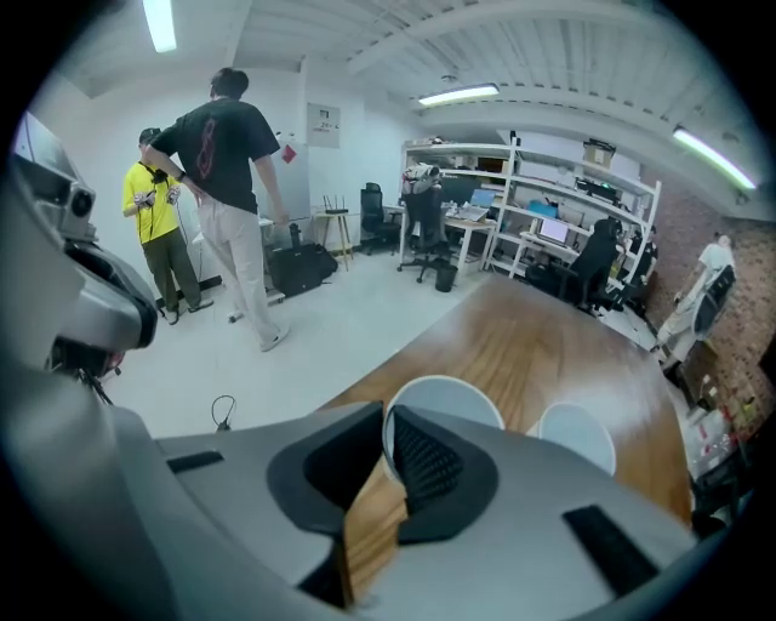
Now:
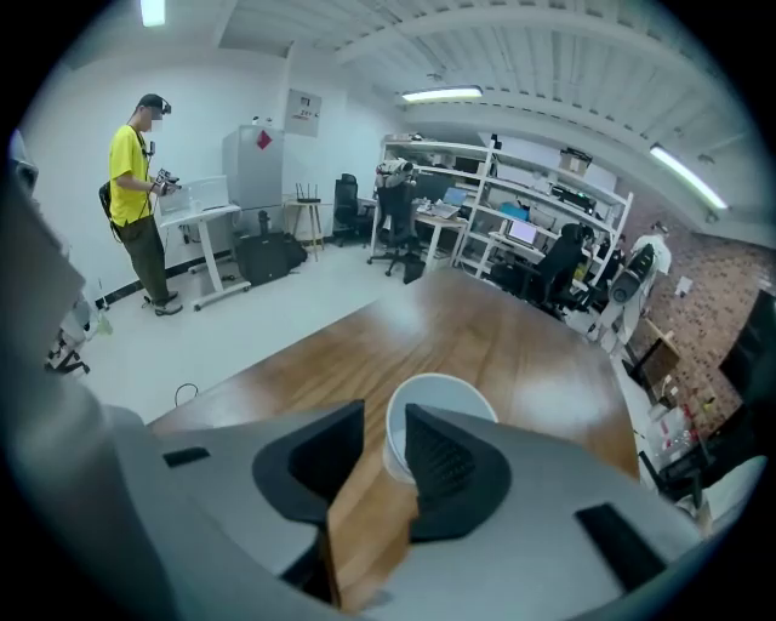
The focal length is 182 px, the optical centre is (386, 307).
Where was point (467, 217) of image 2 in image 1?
[495, 218]
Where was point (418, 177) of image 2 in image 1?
[443, 181]
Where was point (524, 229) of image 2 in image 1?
[555, 227]
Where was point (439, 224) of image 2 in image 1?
[469, 228]
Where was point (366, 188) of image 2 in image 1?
[390, 195]
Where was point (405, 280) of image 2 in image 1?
[437, 287]
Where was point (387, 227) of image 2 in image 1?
[416, 233]
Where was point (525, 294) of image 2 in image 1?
[563, 295]
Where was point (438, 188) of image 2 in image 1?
[464, 191]
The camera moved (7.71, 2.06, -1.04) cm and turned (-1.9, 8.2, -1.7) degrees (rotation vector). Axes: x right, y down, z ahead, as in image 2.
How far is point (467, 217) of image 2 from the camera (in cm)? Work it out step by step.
Same point in image 1: (495, 218)
Lens distortion: too large to triangulate
Depth by eye ≈ 259.3 cm
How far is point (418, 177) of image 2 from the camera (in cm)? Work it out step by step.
Same point in image 1: (443, 181)
Lens distortion: too large to triangulate
Depth by eye ≈ 224.7 cm
